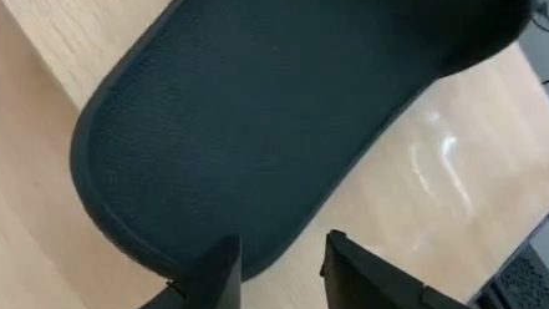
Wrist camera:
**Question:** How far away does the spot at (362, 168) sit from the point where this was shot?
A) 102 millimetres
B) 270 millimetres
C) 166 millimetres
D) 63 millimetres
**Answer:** C) 166 millimetres

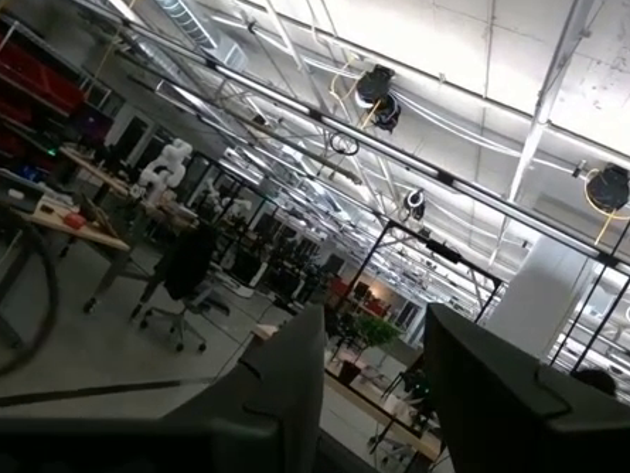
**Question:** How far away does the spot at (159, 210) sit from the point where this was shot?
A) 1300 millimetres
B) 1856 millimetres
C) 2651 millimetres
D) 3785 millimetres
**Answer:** D) 3785 millimetres

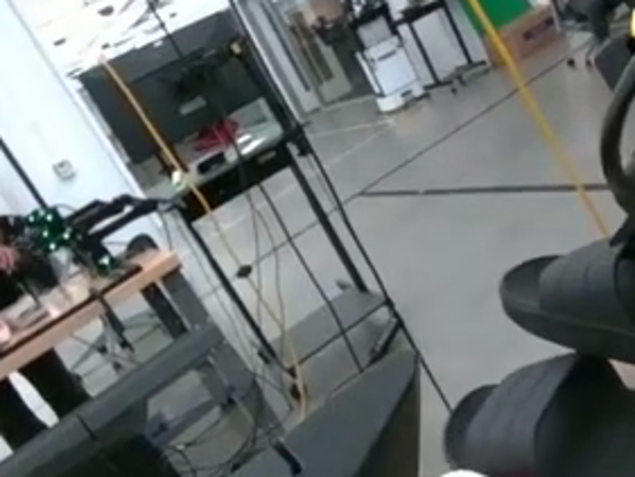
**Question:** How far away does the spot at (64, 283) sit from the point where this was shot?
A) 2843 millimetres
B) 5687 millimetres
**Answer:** A) 2843 millimetres

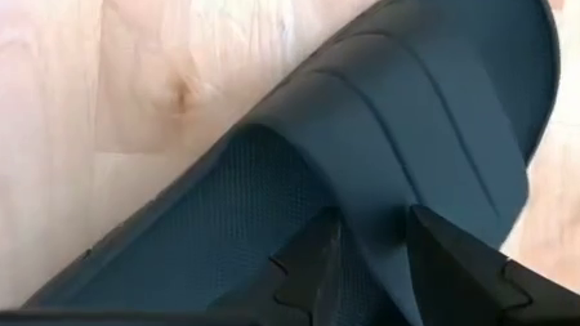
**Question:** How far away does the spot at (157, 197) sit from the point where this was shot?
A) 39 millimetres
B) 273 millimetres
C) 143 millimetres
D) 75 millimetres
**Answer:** C) 143 millimetres

